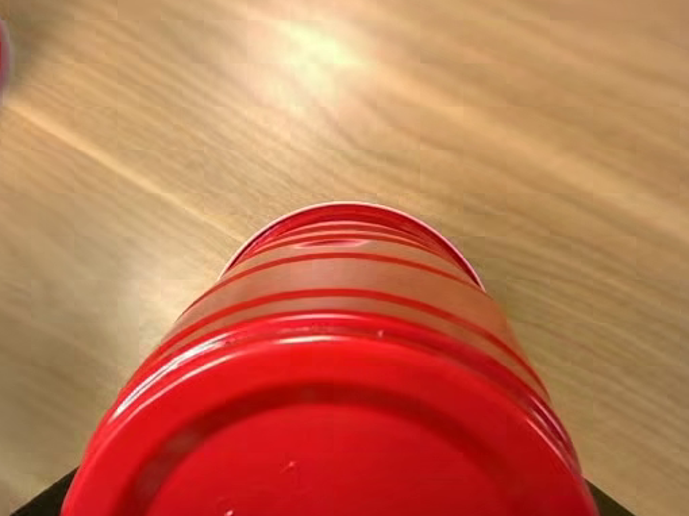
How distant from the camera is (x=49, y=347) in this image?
265 millimetres

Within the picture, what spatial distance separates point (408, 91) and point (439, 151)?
36mm

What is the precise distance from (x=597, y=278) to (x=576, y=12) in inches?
5.47

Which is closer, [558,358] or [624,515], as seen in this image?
[624,515]

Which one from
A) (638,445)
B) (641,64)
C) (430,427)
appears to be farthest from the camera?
(641,64)

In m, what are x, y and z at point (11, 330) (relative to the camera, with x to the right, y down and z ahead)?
(-0.175, 0.038, 0.267)

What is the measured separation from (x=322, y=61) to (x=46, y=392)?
0.738 ft

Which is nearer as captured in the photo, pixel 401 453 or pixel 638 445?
pixel 401 453

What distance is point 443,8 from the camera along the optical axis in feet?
0.91

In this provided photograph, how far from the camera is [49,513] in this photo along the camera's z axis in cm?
6.0

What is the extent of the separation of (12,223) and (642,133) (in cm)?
33.1

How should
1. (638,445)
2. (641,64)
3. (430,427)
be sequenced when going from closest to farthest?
(430,427), (638,445), (641,64)

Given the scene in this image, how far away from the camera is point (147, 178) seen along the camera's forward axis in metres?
0.27

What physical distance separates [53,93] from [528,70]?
0.26 m

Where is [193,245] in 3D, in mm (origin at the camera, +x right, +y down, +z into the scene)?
(-78, -7, 269)

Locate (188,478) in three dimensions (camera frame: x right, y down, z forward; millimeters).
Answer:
(-18, 26, 60)

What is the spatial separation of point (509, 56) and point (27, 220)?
10.62 inches

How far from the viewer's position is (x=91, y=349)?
0.27m

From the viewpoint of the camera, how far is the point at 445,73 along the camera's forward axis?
274 millimetres

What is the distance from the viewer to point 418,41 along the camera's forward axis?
277 mm

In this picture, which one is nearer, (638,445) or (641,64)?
(638,445)

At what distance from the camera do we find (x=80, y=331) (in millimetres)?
266

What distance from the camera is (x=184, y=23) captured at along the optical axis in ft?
0.93
